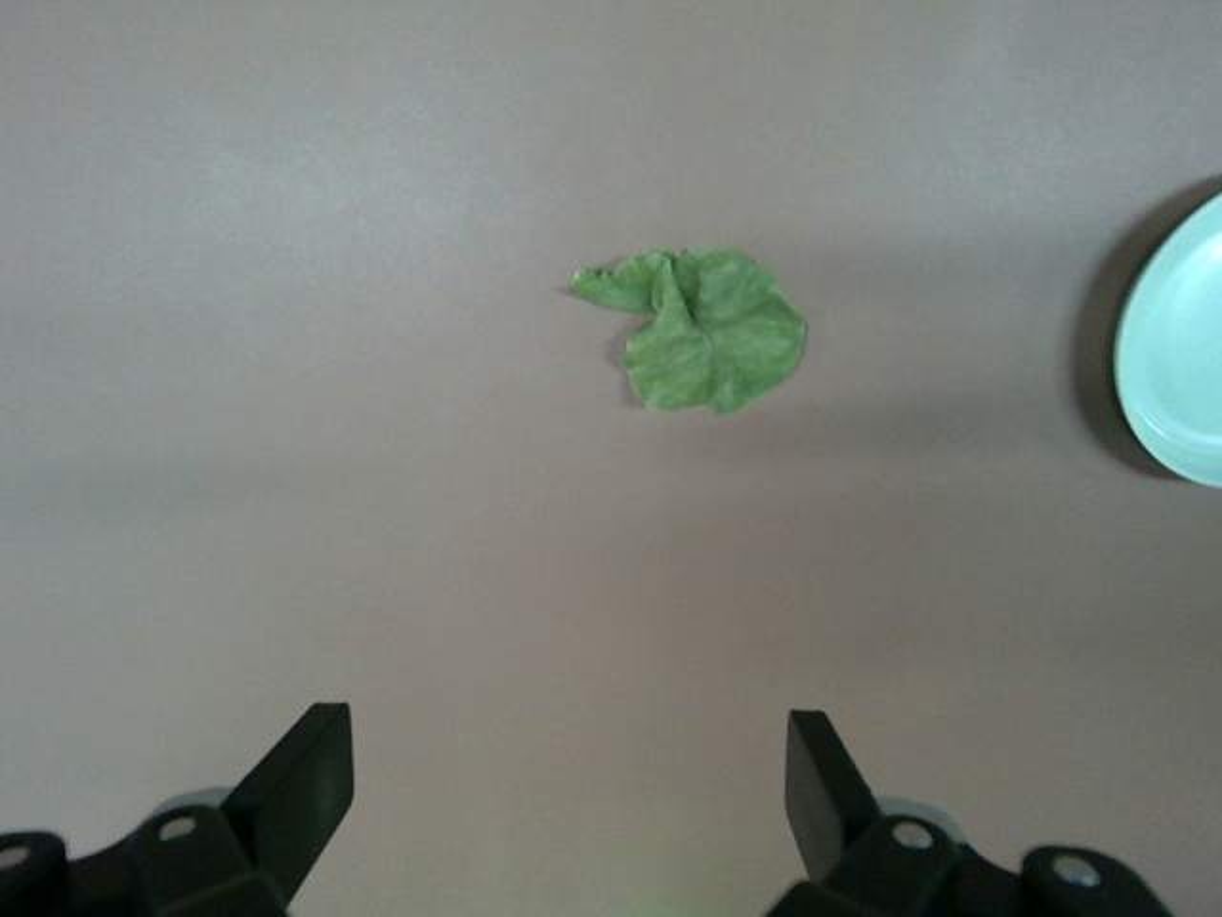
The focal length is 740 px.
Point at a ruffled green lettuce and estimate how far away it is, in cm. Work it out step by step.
Pixel: (701, 329)
Opposite edges: (652, 250), (747, 402)
Size in the image = √((747 − 652)² + (402 − 250)²) = 179 px
True size ≈ 11.5 cm
Depth = focal length × true size ÷ size in the image = 740 × 11.5 ÷ 179 = 47.5 cm
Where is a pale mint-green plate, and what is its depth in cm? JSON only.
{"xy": [1180, 346], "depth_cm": 46.8}
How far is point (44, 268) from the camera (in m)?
0.465
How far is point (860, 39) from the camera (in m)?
0.424
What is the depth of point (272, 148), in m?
0.443
